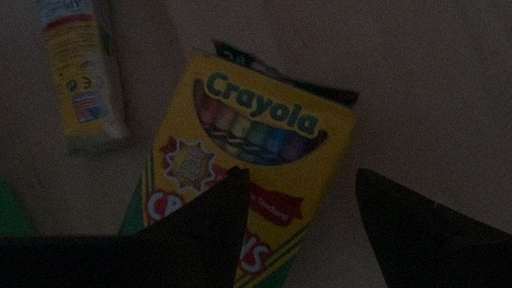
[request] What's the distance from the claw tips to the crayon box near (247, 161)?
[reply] 24 millimeters
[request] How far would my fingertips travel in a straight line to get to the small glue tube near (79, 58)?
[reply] 120 millimeters
